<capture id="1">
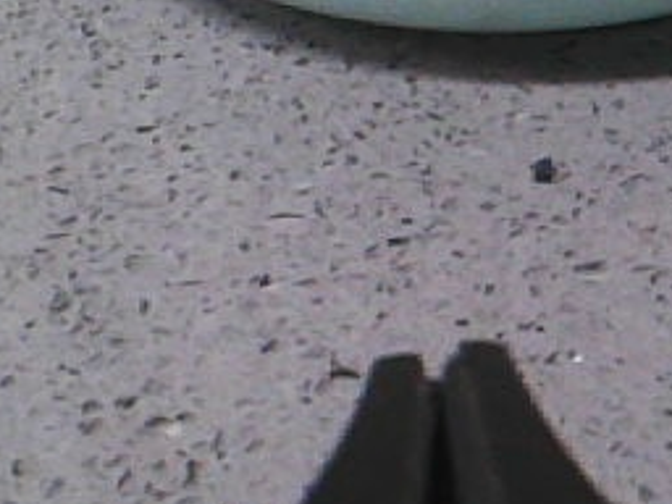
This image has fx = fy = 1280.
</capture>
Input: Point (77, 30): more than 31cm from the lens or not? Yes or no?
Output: No
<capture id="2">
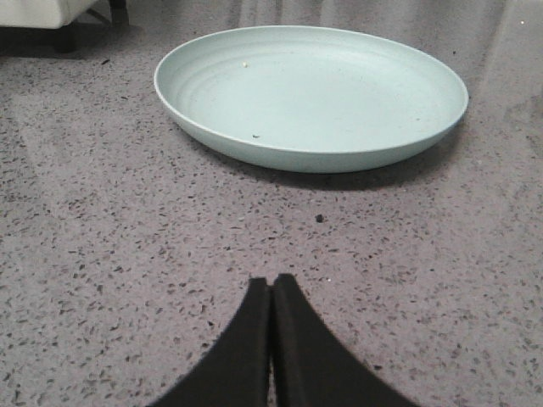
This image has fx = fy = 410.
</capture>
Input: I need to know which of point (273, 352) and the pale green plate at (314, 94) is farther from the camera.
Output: The pale green plate at (314, 94)
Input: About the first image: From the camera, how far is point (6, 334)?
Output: 18.7cm
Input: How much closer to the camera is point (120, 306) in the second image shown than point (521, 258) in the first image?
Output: 3.0cm
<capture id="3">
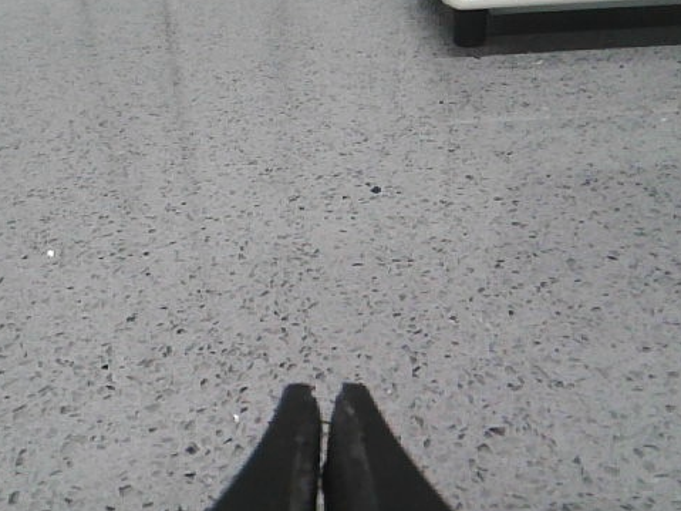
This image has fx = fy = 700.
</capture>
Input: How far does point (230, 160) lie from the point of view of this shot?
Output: 29.2cm
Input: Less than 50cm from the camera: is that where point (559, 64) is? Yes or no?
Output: Yes
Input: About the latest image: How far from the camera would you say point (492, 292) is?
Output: 21.5cm
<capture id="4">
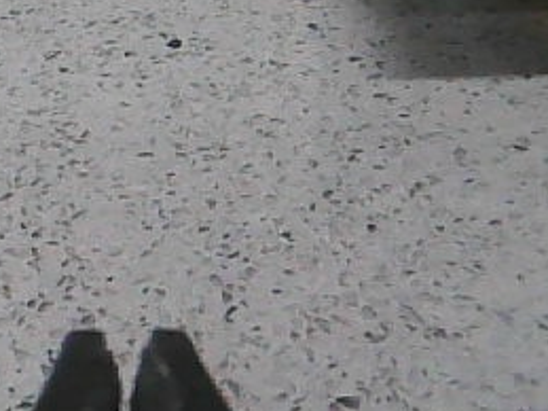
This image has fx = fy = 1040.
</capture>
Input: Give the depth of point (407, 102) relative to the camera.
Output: 24.7cm
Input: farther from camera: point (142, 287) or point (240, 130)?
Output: Point (240, 130)
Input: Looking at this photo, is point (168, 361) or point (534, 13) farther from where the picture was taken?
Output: Point (534, 13)
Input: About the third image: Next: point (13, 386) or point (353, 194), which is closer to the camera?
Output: Point (13, 386)
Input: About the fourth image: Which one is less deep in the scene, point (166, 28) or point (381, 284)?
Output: Point (381, 284)
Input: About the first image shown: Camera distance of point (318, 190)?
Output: 20.5cm
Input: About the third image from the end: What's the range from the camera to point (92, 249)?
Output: 18.3cm
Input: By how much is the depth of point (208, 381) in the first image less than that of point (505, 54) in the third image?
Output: 19.0cm
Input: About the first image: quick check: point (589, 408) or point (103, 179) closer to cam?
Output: Point (589, 408)
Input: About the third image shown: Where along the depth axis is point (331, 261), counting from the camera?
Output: 23.1cm
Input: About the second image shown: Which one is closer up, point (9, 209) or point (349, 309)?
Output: Point (349, 309)
